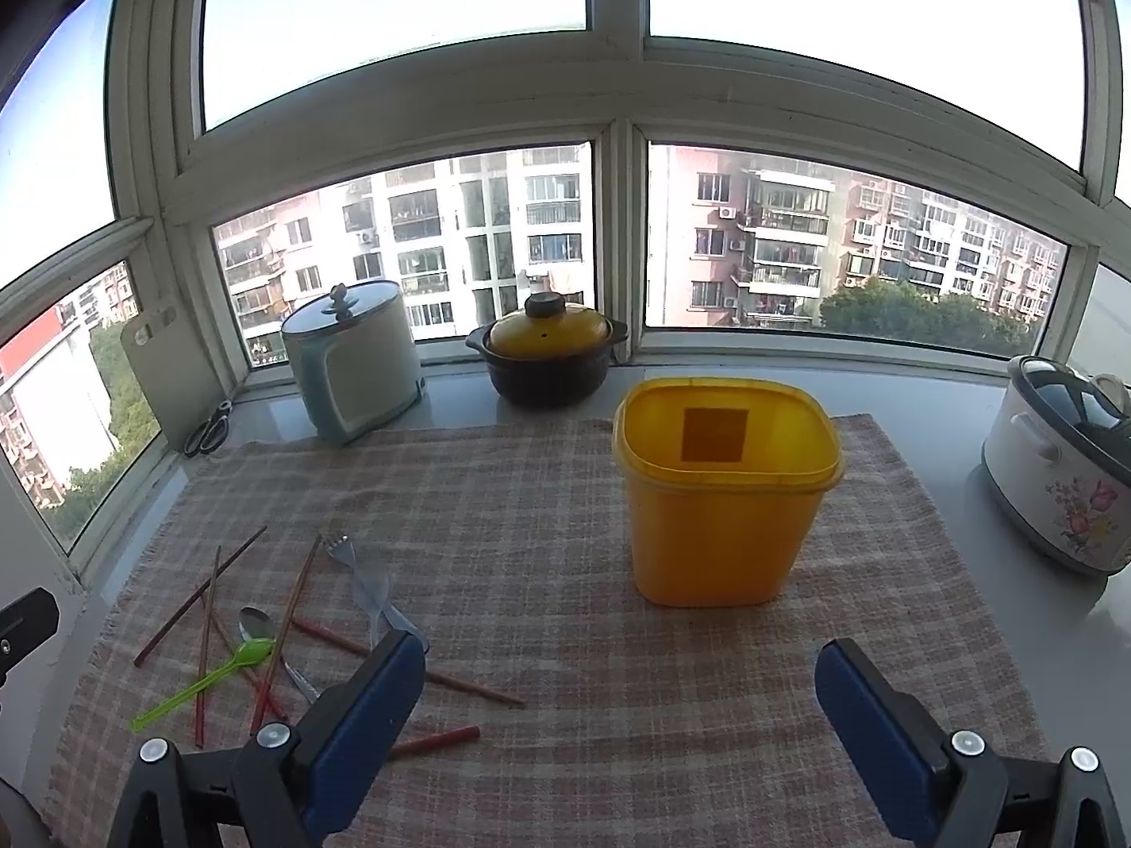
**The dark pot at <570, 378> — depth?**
55.4 cm

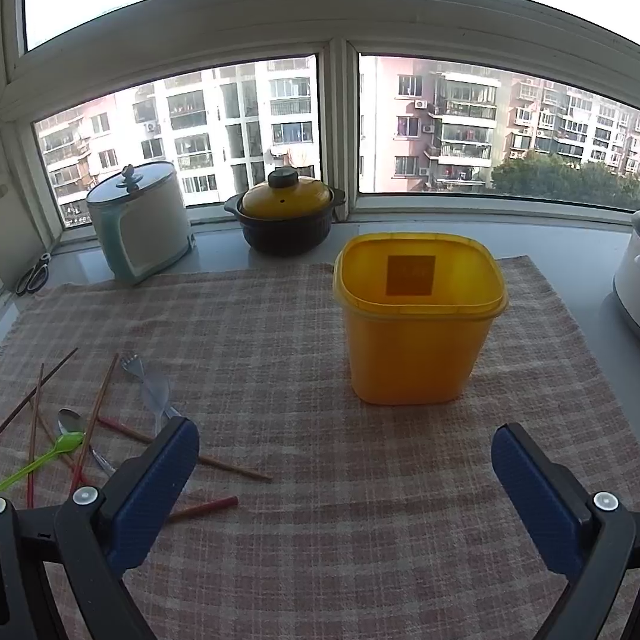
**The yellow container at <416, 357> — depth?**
30.8 cm

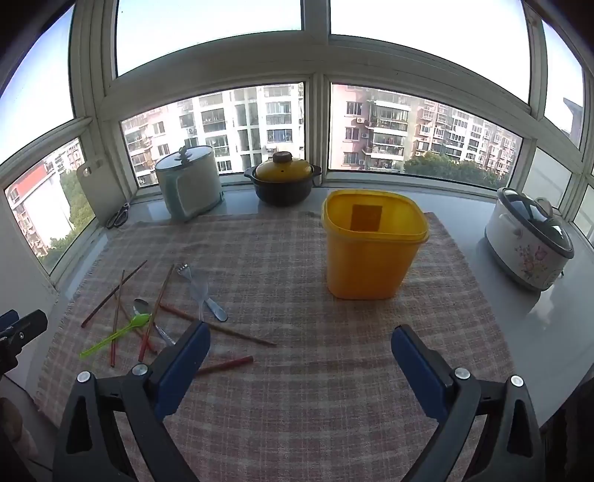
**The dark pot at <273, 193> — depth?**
54.0 cm

